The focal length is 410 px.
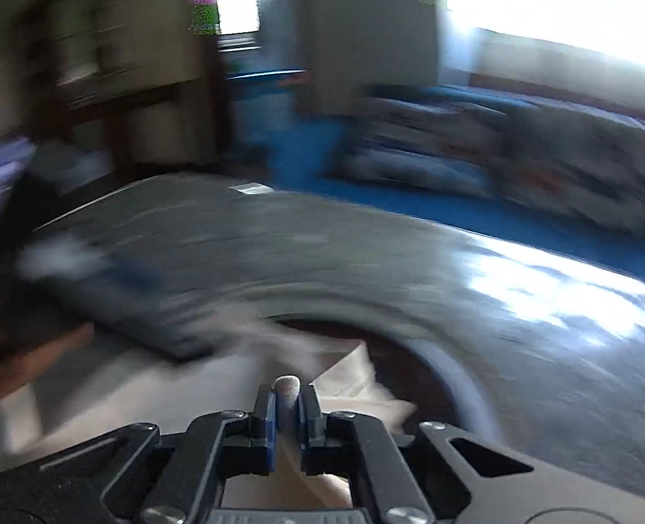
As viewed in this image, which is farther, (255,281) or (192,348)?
(255,281)

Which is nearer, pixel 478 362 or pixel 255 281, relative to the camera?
pixel 478 362

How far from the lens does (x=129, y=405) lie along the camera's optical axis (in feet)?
0.820

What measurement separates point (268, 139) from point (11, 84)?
12.446 ft

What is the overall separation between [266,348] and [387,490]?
9.72 inches

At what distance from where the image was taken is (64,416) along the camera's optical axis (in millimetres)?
242

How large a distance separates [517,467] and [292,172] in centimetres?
144.9

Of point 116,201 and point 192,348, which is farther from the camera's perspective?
point 116,201

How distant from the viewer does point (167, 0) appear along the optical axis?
2211mm

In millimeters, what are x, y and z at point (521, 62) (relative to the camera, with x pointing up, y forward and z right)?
(1112, 1903, 1109)

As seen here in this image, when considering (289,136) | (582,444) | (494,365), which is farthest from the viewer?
(289,136)

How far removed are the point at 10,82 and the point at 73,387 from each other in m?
4.682

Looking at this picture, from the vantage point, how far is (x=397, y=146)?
1.641 metres

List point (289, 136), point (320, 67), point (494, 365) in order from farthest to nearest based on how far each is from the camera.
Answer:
point (320, 67) > point (289, 136) > point (494, 365)

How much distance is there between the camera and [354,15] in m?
1.761

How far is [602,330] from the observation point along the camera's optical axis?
0.313 meters

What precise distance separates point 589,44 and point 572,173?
117.0cm

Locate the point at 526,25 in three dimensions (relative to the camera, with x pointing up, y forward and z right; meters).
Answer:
(1.399, 1.923, 1.219)

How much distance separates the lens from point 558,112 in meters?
1.338

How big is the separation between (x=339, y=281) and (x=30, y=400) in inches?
11.62

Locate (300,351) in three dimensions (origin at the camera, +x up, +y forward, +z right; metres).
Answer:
(-0.065, 0.296, -0.016)

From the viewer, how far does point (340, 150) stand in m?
1.718

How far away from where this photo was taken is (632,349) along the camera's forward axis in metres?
0.287
